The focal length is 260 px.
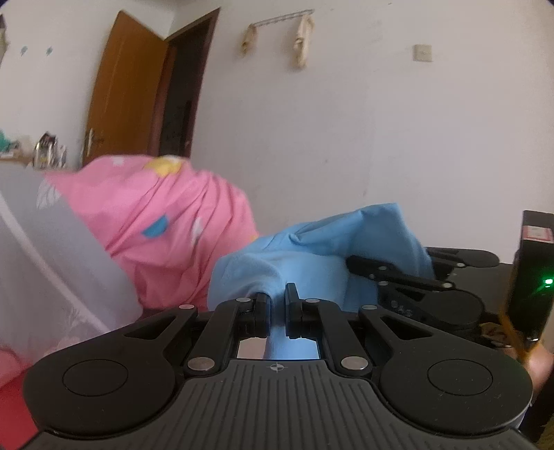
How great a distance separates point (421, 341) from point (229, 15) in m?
1.98

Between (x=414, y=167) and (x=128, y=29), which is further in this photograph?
(x=128, y=29)

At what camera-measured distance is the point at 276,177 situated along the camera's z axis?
1.23 m

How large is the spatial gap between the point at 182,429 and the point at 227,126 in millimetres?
1508

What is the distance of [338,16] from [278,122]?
2.119ft

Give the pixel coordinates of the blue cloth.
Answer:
(312, 249)

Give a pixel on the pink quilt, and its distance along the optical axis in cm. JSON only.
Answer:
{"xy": [166, 222], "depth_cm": 36.0}

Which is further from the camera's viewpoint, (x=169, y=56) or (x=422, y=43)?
(x=169, y=56)

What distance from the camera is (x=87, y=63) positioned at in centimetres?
133.1

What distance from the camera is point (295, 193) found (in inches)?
46.43

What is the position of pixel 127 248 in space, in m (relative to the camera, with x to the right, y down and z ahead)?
(-0.211, 0.031, 0.314)

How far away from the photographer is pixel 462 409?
35mm

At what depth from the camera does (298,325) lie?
0.10 m

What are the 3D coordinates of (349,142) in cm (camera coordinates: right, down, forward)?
(29.6, -34.4, 99.7)

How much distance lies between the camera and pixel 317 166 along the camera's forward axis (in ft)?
3.60

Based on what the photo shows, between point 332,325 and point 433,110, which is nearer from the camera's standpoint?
point 332,325

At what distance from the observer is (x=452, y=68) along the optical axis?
0.68m

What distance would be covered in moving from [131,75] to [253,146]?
55.74 inches

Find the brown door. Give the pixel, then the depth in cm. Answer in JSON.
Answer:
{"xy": [118, 87], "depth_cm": 153.3}

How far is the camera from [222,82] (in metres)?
1.39
